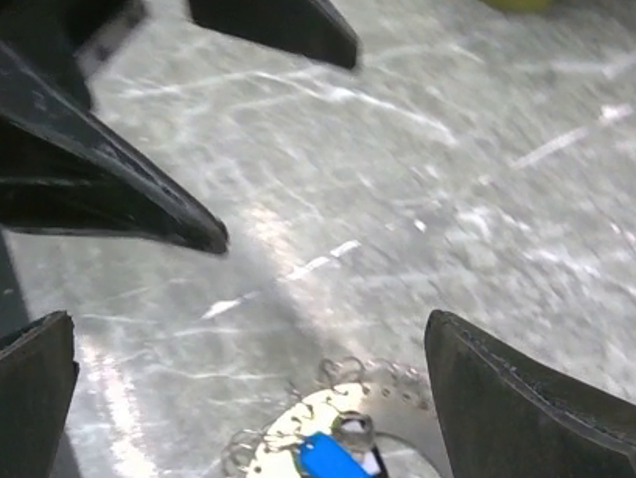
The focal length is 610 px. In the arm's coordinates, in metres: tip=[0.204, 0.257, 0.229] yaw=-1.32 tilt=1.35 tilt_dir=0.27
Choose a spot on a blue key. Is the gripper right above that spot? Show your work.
Blue key: at (325, 461)
Where the gripper would land: (304, 457)
Offset right in the image ≈ 0.011 m
Offset up in the image ≈ -0.003 m
Image right, in the arm's axes = (cos(yaw), sin(yaw)) = (cos(-1.32), sin(-1.32)) = (0.248, -0.969)
Image up, in the arm's axes = (-sin(yaw), cos(yaw)) = (0.969, 0.248)
Move = offset right · image right + offset up · image up = 0.011 · (0.248, -0.969) + (-0.003) · (0.969, 0.248) = (0.000, -0.011) m
New position = tip + move = (0.204, 0.257) + (0.000, -0.011) = (0.204, 0.246) m
Length of the move = √(0.000² + (-0.011)²) = 0.011 m
Lined up (within 0.02 m)? 0.011 < 0.02, so yes
